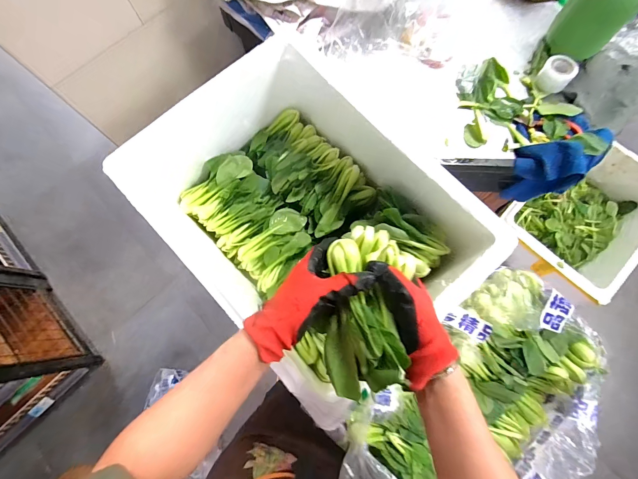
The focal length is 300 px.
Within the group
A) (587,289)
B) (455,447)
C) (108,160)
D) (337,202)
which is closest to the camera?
(455,447)

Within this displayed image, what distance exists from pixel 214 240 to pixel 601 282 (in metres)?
1.40

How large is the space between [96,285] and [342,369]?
1.51m

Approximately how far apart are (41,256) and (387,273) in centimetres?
175.7

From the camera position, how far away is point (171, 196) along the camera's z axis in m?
0.69

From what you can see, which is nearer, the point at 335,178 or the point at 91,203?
the point at 335,178

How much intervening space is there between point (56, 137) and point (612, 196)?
9.015 feet

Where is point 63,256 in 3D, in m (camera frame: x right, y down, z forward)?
(-1.209, 0.081, 1.443)

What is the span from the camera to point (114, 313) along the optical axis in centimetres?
140.9

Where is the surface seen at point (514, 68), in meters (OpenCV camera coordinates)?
(0.497, -0.435, 0.775)

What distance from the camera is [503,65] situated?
77.1 cm

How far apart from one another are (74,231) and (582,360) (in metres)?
1.93

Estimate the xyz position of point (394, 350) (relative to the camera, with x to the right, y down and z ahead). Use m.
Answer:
(0.079, 0.115, 0.317)

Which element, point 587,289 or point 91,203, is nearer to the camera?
point 587,289

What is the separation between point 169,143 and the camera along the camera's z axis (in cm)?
61.1

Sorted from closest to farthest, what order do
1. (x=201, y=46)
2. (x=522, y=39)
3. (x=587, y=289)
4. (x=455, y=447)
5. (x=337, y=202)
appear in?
(x=455, y=447)
(x=337, y=202)
(x=522, y=39)
(x=201, y=46)
(x=587, y=289)

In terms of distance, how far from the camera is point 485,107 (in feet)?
2.37

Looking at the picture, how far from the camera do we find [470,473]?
30.3 cm

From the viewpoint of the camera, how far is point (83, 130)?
1.56 meters

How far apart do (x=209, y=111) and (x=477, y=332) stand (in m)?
0.68

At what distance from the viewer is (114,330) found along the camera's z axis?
4.513ft

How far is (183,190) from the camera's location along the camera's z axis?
709 millimetres
